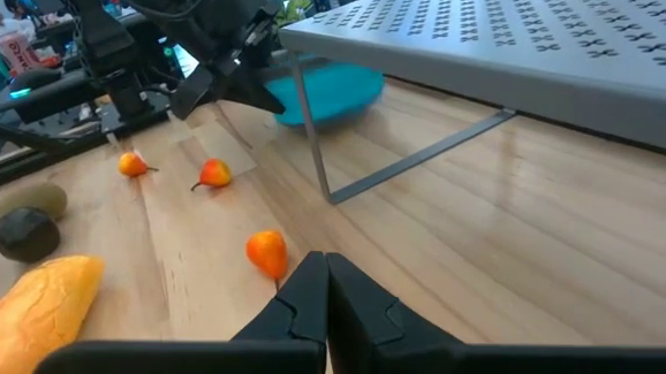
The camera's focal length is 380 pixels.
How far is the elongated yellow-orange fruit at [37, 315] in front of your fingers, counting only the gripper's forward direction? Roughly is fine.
Around 11 cm

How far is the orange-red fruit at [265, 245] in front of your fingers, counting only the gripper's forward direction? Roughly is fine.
Around 15 cm

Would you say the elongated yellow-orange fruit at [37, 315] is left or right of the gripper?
Left

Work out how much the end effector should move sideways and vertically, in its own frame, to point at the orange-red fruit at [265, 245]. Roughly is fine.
3 cm to the left, 7 cm down

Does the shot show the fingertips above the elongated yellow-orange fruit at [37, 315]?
Yes

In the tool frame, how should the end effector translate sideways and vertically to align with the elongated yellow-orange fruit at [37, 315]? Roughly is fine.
18 cm to the left, 10 cm down

